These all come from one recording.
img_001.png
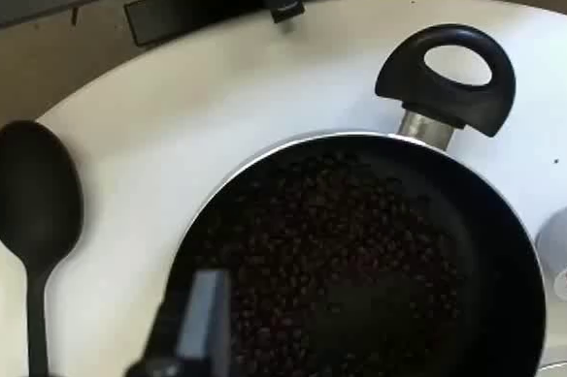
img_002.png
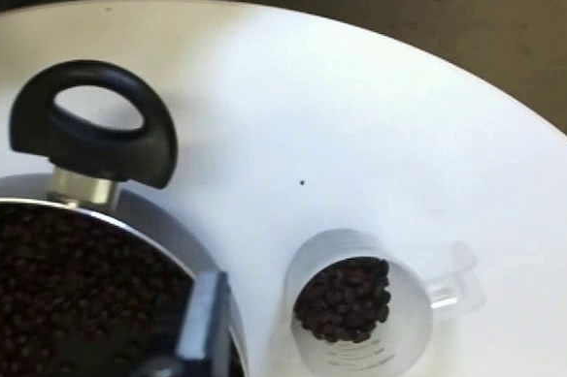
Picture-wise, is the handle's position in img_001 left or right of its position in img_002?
right
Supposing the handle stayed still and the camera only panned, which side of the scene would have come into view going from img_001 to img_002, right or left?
right
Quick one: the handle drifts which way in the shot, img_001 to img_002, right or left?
left
